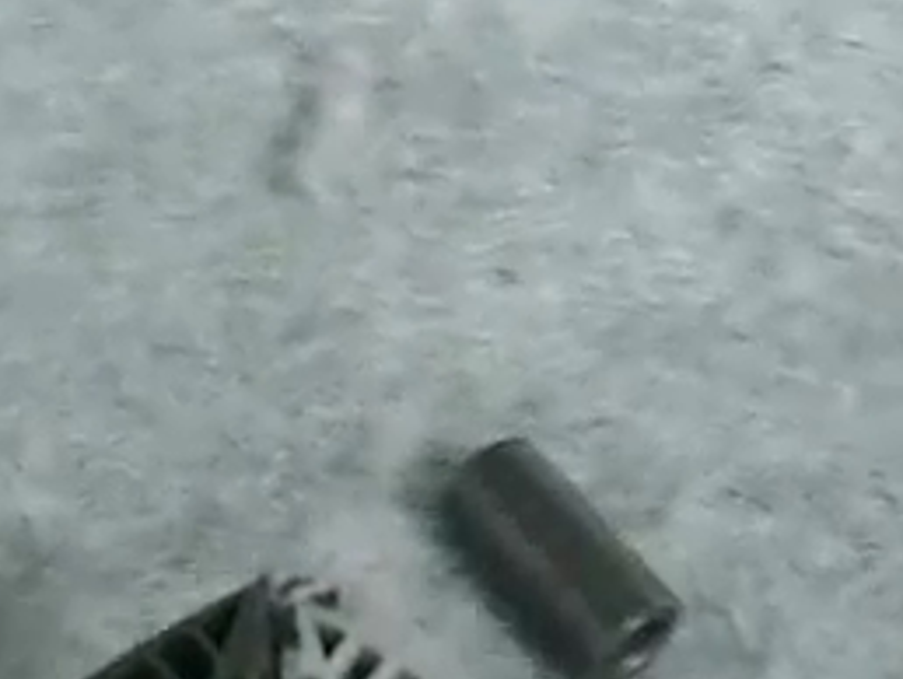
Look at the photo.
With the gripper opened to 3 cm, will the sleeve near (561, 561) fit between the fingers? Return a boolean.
true
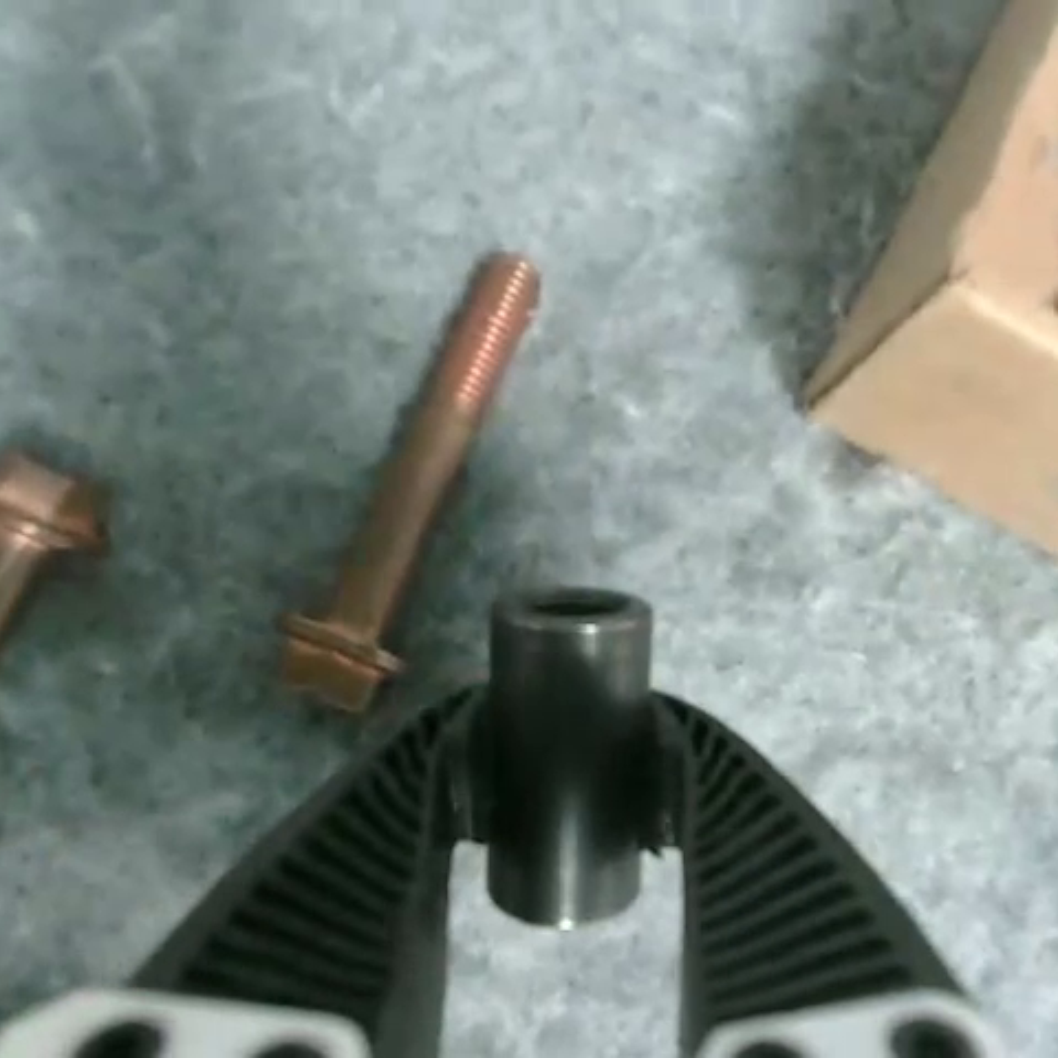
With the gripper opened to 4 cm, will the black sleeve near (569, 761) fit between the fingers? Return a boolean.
true
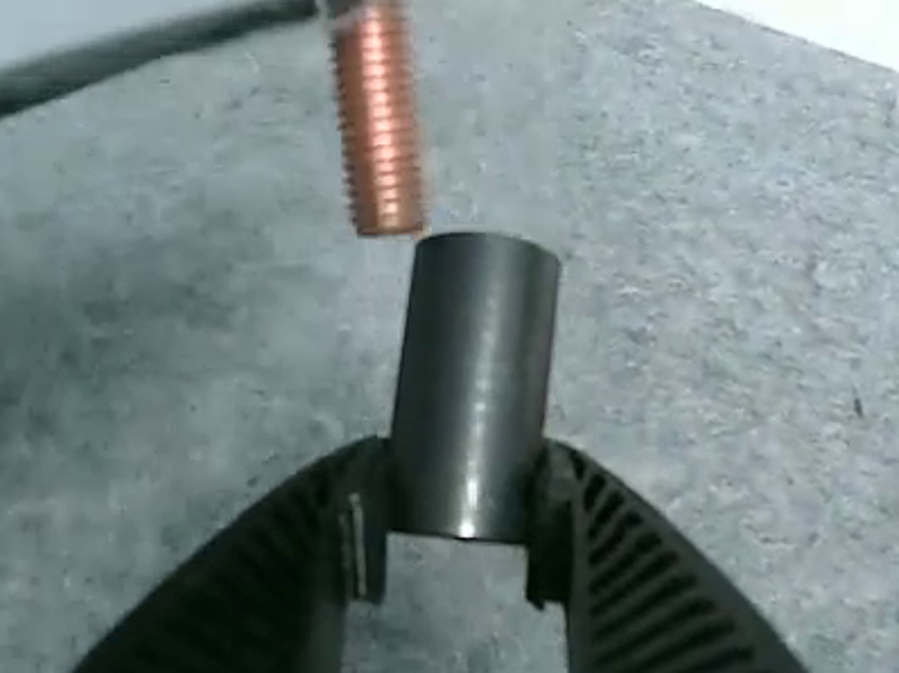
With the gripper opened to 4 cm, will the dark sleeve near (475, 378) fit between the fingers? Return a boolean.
true
